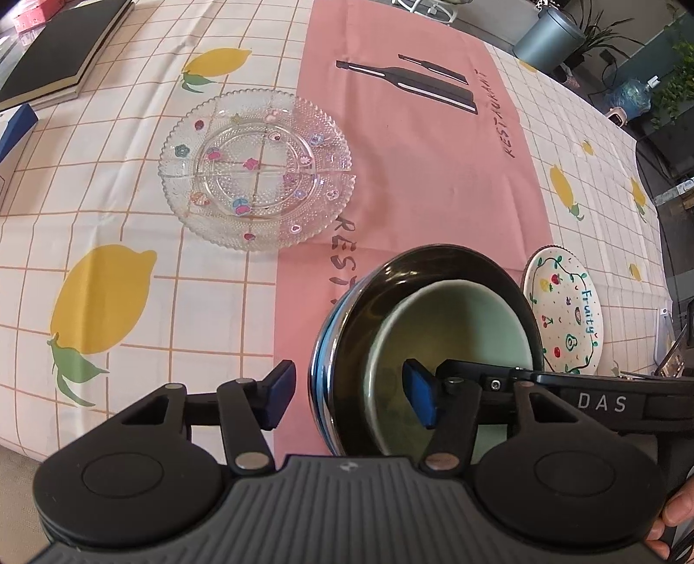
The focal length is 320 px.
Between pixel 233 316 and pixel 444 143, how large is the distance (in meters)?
0.262

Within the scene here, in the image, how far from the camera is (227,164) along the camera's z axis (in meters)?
0.228

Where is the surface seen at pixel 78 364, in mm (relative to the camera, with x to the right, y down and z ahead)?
(-193, 54, 167)

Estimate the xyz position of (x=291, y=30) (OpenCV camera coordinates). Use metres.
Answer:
(-0.067, -0.307, 0.289)

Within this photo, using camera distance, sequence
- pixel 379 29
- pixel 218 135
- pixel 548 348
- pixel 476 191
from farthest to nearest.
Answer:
pixel 379 29, pixel 476 191, pixel 548 348, pixel 218 135

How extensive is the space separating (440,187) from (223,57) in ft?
0.862

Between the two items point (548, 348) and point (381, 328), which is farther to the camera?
point (548, 348)

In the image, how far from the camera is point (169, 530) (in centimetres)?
3.6

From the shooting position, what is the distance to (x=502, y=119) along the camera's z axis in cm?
34.9

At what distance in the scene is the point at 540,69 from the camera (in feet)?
3.940

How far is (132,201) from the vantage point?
201 mm

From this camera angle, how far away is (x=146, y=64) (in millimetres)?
230

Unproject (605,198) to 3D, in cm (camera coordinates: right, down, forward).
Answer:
(43.0, -15.2, 39.8)

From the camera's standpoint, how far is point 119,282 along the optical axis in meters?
0.189

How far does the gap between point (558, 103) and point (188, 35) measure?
608mm

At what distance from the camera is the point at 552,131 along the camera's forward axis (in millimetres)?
388

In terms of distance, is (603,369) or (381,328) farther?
(603,369)

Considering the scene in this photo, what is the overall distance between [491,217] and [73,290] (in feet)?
1.224

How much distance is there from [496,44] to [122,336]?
6.297ft

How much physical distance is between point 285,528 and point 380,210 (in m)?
0.243

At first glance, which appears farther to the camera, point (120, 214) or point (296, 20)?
point (296, 20)

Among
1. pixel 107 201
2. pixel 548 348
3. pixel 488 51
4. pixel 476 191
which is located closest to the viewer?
pixel 107 201

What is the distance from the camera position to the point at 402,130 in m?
0.289
